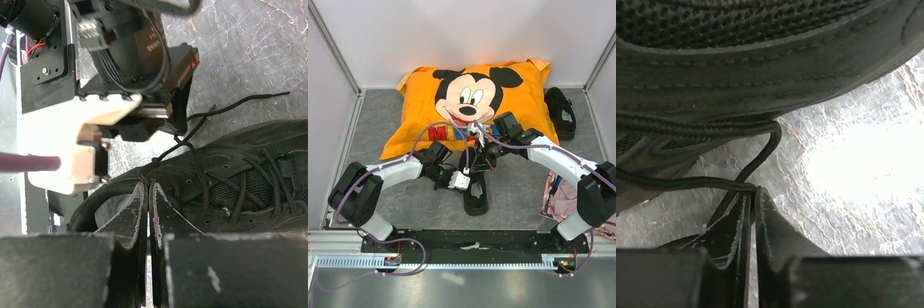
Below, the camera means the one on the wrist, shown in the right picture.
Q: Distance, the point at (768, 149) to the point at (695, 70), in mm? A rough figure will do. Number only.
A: 87
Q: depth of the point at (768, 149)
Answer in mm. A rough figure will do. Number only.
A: 148
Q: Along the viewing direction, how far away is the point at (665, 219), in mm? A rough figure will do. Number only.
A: 163
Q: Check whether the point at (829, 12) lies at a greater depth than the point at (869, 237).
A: No
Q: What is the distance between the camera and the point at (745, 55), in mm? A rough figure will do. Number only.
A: 64
